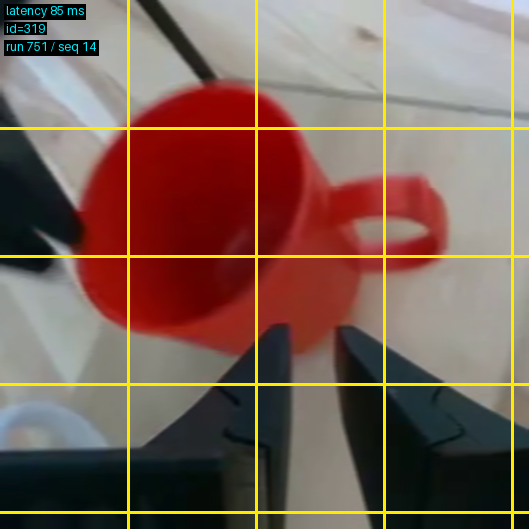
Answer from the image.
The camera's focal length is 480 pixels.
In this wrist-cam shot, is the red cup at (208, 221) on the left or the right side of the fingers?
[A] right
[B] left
[B] left
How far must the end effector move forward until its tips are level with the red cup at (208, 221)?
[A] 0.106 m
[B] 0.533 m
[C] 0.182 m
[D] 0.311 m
[A] 0.106 m
